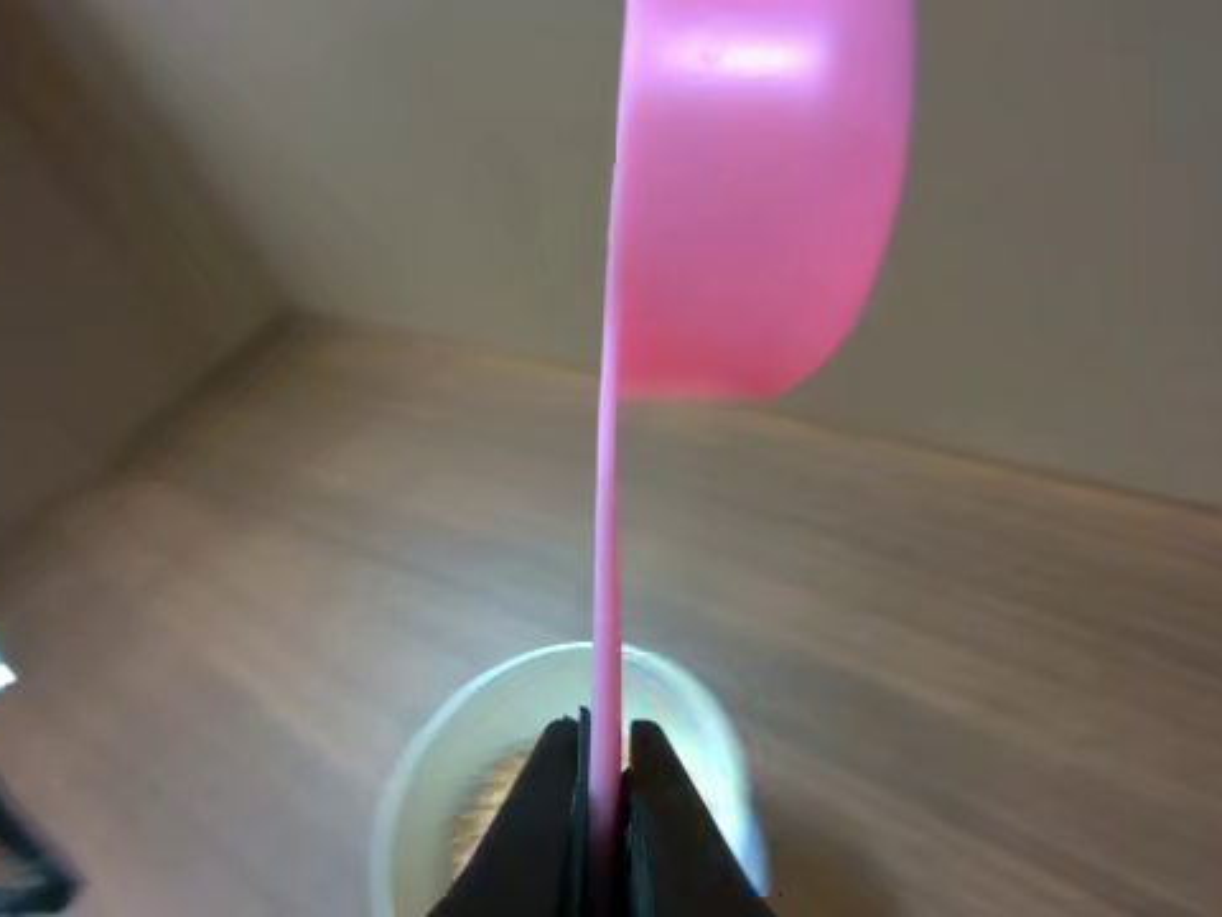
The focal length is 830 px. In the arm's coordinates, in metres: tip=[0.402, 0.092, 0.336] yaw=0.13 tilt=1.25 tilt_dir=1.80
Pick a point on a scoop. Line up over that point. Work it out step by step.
Scoop: at (757, 189)
Spot straight below the gripper: below the picture
Error right in the picture: about 0.030 m
Error up in the picture: about 0.053 m
Picture right, in the arm's axes = (cos(yaw), sin(yaw)) = (cos(0.13), sin(0.13)) = (0.992, 0.130)
Picture up, in the arm's axes = (-sin(yaw), cos(yaw)) = (-0.130, 0.992)
Move = error right * picture right + error up * picture up = 0.030 * (0.992, 0.130) + 0.053 * (-0.130, 0.992) = (0.023, 0.056) m
Goal = tip + move = (0.402, 0.092) + (0.023, 0.056) = (0.425, 0.148) m
Distance to move = sqrt(0.023^2 + 0.056^2) = 0.061 m
Lined up before moving (within 0.02 m)? 0.061 >= 0.02, so no
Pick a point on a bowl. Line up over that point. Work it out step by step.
Bowl: at (413, 762)
Spot straight below the gripper: below the picture
Error right in the picture: about -0.177 m
Error up in the picture: about 0.140 m
Picture right, in the arm's axes = (cos(yaw), sin(yaw)) = (cos(0.13), sin(0.13)) = (0.992, 0.130)
Picture up, in the arm's axes = (-sin(yaw), cos(yaw)) = (-0.130, 0.992)
Move = error right * picture right + error up * picture up = -0.177 * (0.992, 0.130) + 0.140 * (-0.130, 0.992) = (-0.194, 0.116) m
Goal = tip + move = (0.402, 0.092) + (-0.194, 0.116) = (0.208, 0.208) m
Distance to move = sqrt((-0.194)^2 + 0.116^2) = 0.226 m
Lined up before moving (within 0.02 m)? 0.226 >= 0.02, so no
